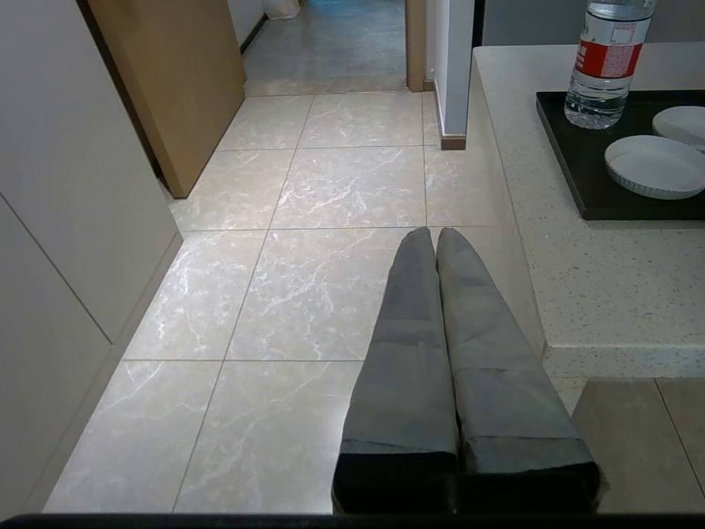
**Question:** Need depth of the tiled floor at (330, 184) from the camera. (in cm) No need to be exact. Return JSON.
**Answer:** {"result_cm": 215}

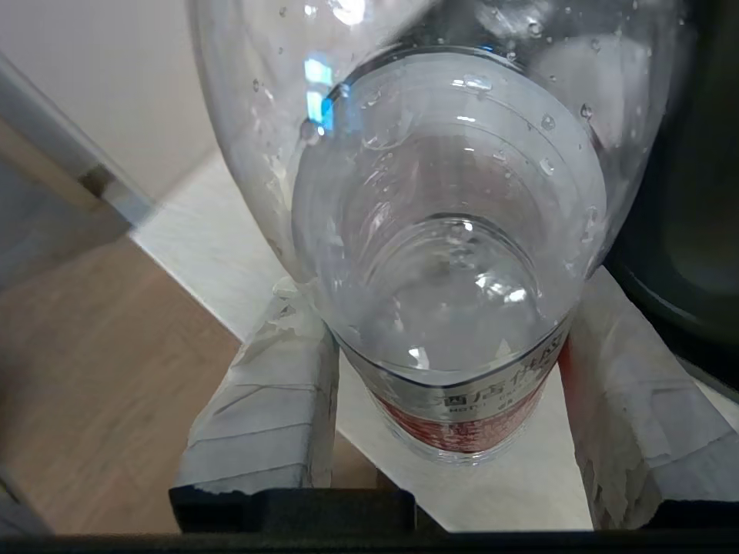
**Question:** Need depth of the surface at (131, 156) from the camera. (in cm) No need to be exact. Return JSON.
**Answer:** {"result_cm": 141}

